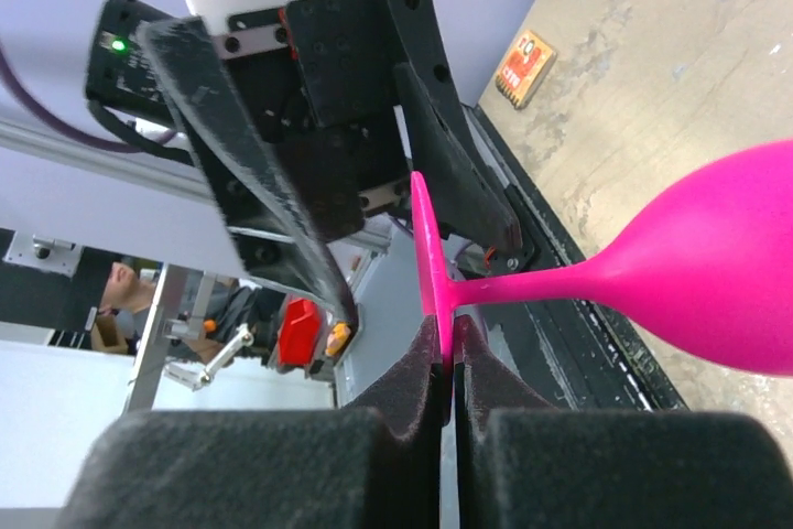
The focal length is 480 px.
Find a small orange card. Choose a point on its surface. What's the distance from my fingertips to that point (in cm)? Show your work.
Where the fingertips would meet: at (448, 321), depth ≈ 15.0 cm
Small orange card: at (531, 57), depth ≈ 63.3 cm
Forward = object depth - fingertip depth = 63.3 - 15.0 = 48.3 cm
Right of the fingertips ≈ 10.4 cm
Down from the fingertips ≈ -30.0 cm
Distance = sqrt(forward^2 + right^2 + down^2) = sqrt(48.3^2 + 10.4^2 + (-30.0)^2) = 57.8 cm
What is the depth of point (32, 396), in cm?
236.3
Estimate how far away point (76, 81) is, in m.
0.651
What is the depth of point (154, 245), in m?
0.919
